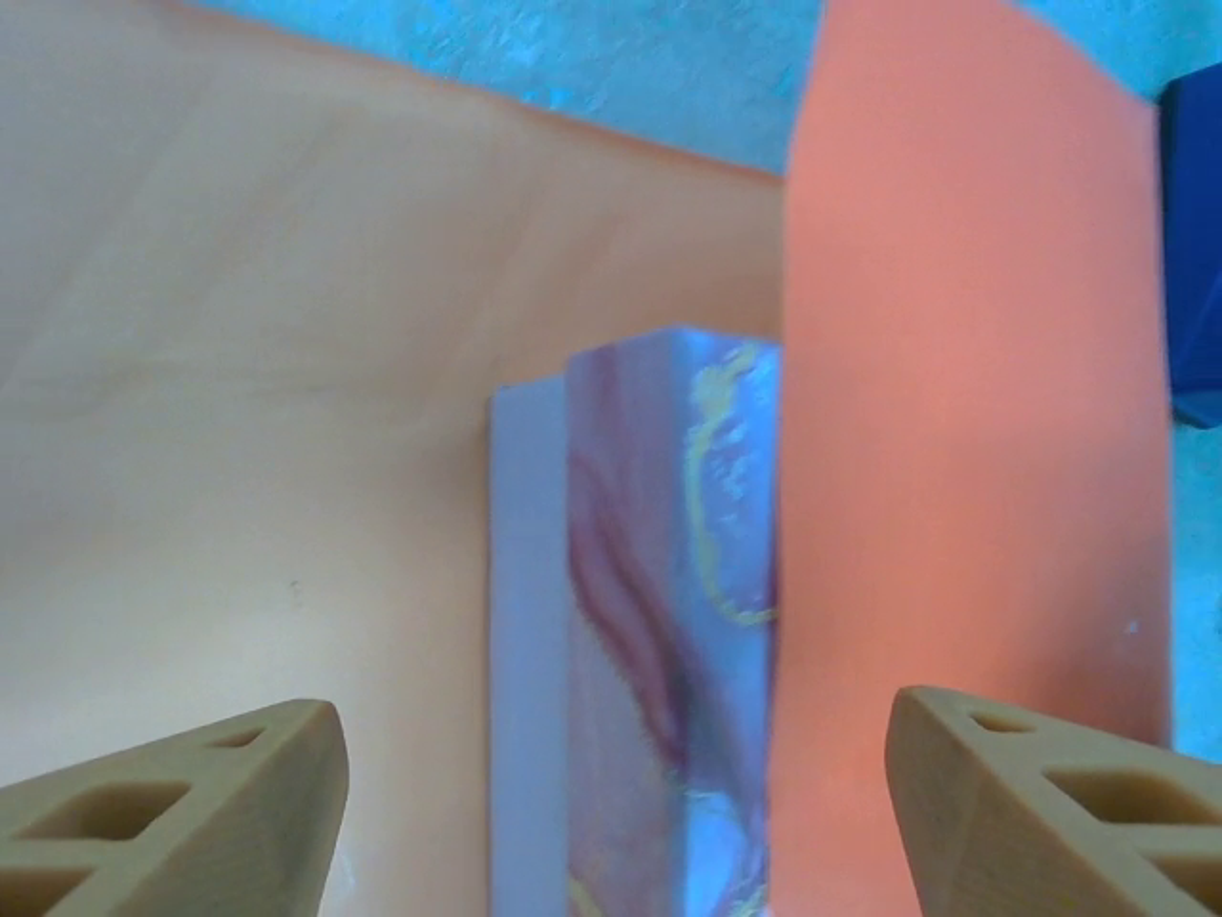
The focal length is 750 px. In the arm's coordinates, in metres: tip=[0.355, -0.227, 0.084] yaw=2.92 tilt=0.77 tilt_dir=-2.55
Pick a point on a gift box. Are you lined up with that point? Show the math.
Gift box: at (659, 631)
Going straight down, the gripper lands at: (427, 651)
Gap right in the image: about 0.012 m
Gap up in the image: about 0.011 m
Image right, in the arm's axes = (cos(yaw), sin(yaw)) = (cos(2.92), sin(2.92)) = (-0.976, 0.220)
Image up, in the arm's axes = (-sin(yaw), cos(yaw)) = (-0.220, -0.976)
Move = gap right * image right + gap up * image up = 0.012 * (-0.976, 0.220) + 0.011 * (-0.220, -0.976) = (-0.014, -0.008) m
Goal = tip + move = (0.355, -0.227) + (-0.014, -0.008) = (0.341, -0.235) m
Distance to move = sqrt((-0.014)^2 + (-0.008)^2) = 0.016 m
Lined up (within 0.02 m)? 0.016 < 0.02, so yes
